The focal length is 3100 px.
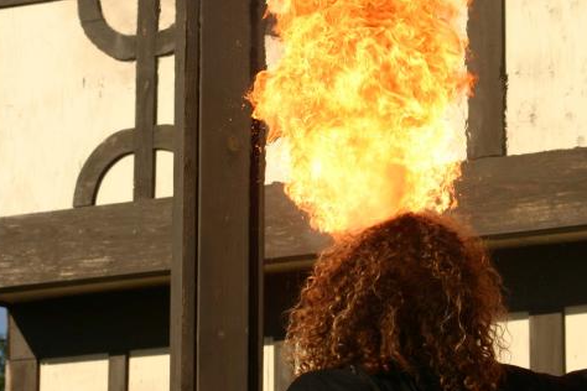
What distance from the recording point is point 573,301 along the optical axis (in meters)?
15.5

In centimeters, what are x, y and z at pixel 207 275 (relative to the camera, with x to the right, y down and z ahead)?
(-19, 17, 676)

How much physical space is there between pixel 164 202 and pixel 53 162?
109cm

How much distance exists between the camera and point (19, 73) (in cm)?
1767

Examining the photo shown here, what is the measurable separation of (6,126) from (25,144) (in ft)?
0.59

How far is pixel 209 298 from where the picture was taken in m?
6.75

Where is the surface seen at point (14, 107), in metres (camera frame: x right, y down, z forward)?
(-1.58, -0.50, 17.65)

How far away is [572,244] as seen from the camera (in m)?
15.5

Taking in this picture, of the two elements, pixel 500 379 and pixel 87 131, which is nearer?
pixel 500 379

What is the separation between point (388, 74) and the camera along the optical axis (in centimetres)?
739

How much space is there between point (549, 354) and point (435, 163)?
8211mm

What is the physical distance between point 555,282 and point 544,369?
0.47 m

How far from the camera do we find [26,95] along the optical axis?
57.8ft

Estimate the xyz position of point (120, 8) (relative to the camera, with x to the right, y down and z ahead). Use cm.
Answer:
(-96, -104, 1723)

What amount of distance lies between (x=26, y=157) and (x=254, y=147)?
10.7m

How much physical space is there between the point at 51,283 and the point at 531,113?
3.28 metres

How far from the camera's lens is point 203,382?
668cm

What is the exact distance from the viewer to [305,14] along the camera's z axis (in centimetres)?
753

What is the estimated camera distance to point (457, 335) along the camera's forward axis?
6.37 meters

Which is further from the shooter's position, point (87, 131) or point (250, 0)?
point (87, 131)

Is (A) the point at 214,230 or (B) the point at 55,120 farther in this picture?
(B) the point at 55,120
